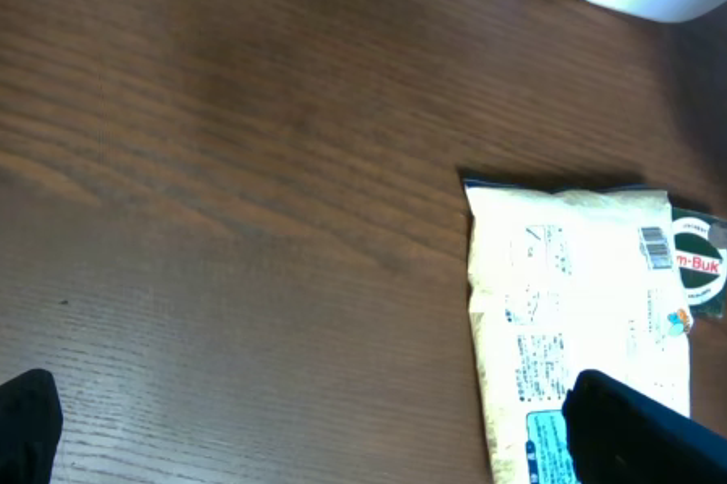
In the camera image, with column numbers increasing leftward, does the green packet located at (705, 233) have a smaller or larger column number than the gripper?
Smaller.
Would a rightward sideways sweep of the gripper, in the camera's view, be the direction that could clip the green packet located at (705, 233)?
Yes.
